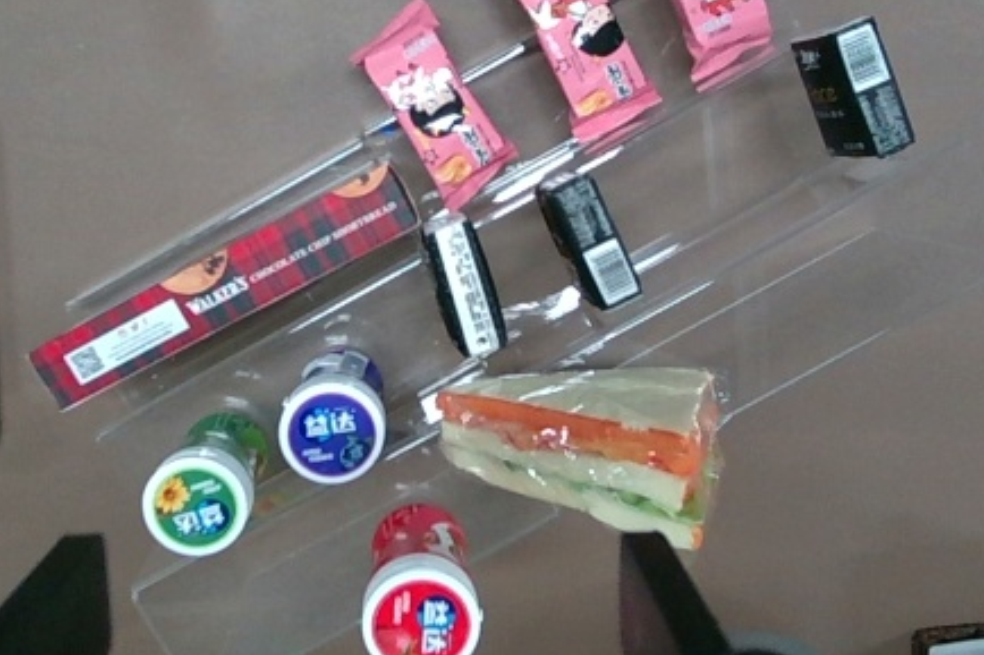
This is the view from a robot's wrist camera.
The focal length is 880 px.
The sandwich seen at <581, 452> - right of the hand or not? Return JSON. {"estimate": true}
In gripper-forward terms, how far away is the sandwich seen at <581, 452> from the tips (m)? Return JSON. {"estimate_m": 0.24}
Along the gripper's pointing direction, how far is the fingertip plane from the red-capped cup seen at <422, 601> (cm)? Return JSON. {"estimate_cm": 23}
